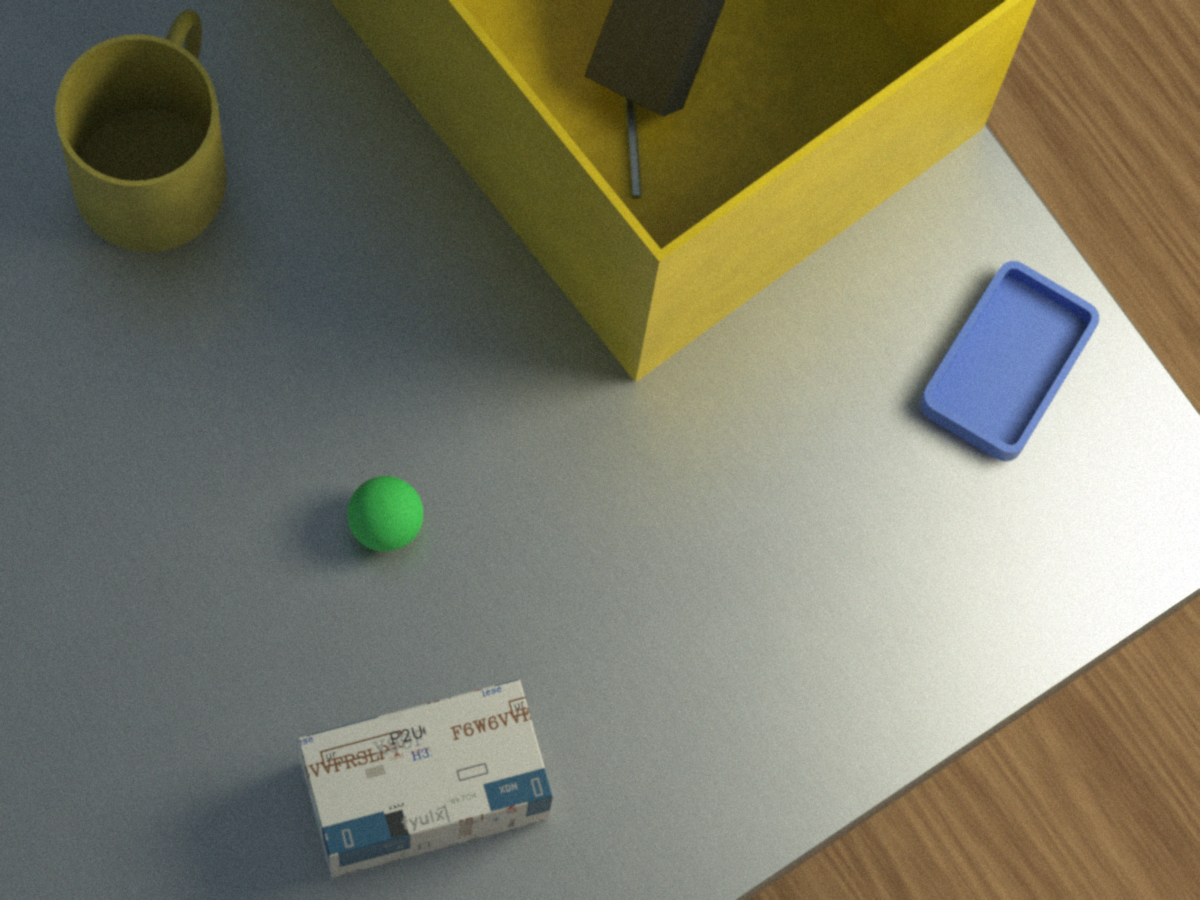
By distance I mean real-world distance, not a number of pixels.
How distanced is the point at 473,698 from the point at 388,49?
39.4 centimetres

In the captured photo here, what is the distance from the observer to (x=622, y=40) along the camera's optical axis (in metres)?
2.230

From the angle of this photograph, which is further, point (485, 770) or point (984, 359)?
point (984, 359)

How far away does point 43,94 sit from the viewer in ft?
7.411

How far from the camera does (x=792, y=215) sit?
84.07 inches

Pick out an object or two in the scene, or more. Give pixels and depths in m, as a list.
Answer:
- mug [144,135]: 2.251 m
- tray [1009,361]: 2.240 m

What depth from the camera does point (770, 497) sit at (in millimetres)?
2214

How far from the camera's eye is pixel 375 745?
82.42 inches

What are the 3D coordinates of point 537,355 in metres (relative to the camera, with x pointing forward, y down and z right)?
(2.230, -0.054, -0.036)

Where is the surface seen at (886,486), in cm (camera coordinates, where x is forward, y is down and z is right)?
(221.9, 2.1, 16.4)

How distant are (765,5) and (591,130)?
13.1 centimetres

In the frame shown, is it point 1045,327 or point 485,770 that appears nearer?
point 485,770

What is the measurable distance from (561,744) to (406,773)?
11.5 centimetres

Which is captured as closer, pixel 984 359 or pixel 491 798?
pixel 491 798

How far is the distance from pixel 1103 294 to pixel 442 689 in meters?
0.451

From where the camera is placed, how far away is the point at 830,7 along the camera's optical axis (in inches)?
90.32

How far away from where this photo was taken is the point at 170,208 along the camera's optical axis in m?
2.173

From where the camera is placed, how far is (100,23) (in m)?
2.273
